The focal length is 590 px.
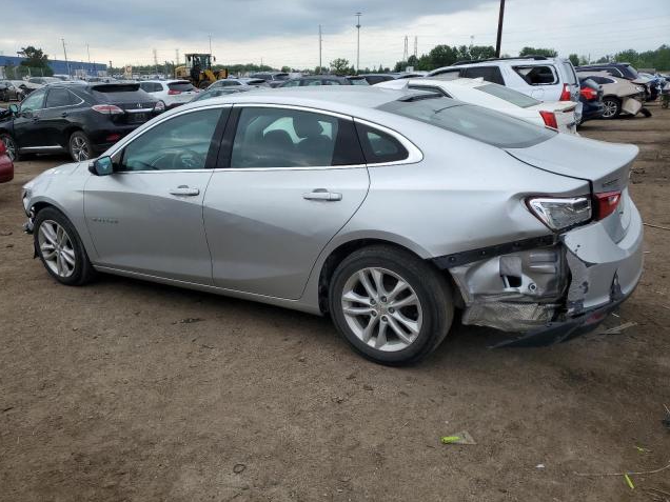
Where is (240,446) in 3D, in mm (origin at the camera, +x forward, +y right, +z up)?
(2887, -458, -952)

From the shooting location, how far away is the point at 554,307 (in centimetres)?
309

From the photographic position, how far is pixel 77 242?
192 inches

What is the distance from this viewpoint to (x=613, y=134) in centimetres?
1557

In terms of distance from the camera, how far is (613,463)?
8.82 ft

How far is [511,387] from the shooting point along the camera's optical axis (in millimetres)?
3339

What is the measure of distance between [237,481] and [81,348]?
1849 mm

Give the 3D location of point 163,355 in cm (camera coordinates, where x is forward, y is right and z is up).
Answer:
(384, -111, -67)

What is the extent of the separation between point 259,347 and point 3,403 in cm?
149

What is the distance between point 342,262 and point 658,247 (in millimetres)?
3751

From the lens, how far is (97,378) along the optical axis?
3.57 meters

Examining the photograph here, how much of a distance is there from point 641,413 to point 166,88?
20.9m

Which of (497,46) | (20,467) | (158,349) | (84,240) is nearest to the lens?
(20,467)

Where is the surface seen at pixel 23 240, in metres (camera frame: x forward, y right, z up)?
(6.76, -3.54, 0.12)

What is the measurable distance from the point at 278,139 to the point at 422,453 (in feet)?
6.96

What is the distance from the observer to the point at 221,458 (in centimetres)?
281

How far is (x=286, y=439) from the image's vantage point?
9.62ft

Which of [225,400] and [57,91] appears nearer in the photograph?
[225,400]

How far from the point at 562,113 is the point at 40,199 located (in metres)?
6.81

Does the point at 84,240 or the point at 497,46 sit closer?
the point at 84,240

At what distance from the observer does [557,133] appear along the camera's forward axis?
13.2ft

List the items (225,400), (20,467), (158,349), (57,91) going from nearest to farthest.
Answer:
(20,467) → (225,400) → (158,349) → (57,91)

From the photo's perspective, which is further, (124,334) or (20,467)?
(124,334)
